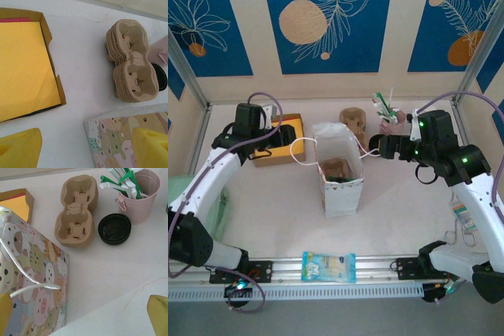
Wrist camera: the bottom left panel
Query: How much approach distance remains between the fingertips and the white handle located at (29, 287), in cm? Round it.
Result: 8 cm
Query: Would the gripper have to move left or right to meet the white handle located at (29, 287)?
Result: left
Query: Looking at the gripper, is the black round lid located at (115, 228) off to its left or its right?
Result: right
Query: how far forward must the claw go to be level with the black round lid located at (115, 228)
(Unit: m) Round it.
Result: 0.32 m
